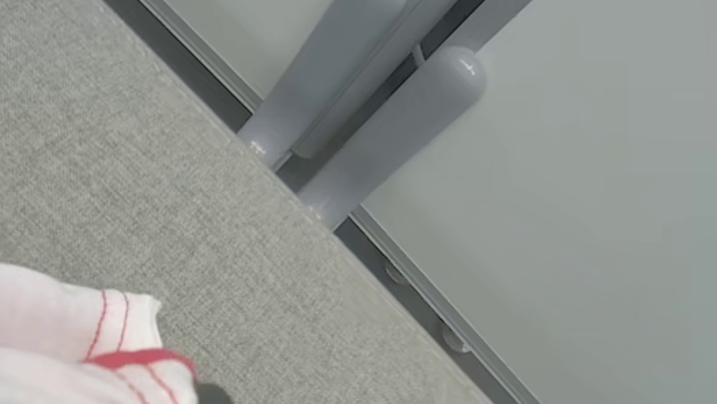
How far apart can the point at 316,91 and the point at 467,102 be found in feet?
0.352

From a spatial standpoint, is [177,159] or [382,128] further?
[382,128]

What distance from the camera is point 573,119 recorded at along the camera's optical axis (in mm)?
442

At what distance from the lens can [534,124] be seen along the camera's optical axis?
45.6 cm

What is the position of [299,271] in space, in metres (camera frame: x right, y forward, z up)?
(-0.016, 0.189, -0.019)

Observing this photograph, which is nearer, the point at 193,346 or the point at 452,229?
the point at 193,346

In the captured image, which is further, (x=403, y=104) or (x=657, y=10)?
(x=403, y=104)

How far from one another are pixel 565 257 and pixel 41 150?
1.305 ft

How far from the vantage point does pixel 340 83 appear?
50.1 centimetres

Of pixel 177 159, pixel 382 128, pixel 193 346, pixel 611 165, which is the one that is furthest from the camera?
pixel 382 128

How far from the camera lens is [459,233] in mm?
529

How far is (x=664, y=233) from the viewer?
447mm

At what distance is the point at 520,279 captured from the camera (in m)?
0.520

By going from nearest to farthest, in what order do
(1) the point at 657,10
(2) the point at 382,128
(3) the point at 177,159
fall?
(3) the point at 177,159
(1) the point at 657,10
(2) the point at 382,128

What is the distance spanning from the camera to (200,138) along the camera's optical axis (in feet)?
0.631

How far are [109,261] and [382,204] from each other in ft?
1.343

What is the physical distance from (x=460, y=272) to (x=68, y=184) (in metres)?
0.422

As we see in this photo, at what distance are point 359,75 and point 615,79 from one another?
6.04 inches

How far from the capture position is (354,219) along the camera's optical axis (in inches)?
21.97

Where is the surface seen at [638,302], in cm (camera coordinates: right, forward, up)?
(17.2, 47.9, -6.7)

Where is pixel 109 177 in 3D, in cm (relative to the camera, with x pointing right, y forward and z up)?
(-6.1, 16.4, 0.8)

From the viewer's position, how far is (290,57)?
52.4cm

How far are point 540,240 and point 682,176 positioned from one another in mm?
95
